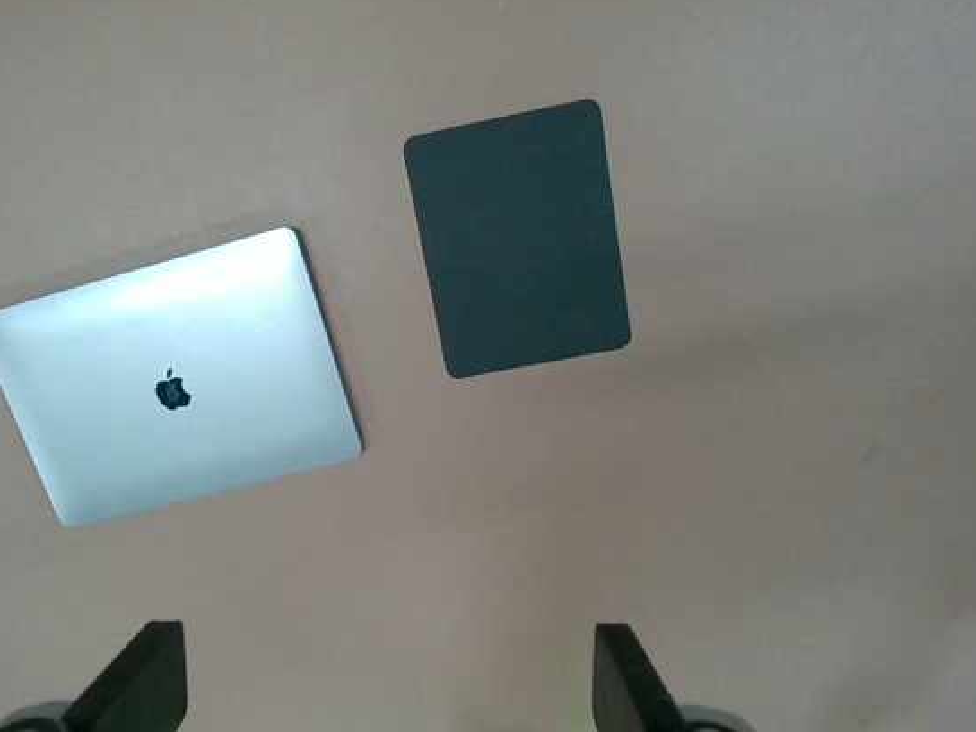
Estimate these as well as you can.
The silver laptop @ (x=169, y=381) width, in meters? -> 0.210 m or so.
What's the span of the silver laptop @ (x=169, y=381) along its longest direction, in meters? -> Looks like 0.306 m.
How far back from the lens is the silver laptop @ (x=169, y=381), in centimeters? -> The depth is 62.7 cm.
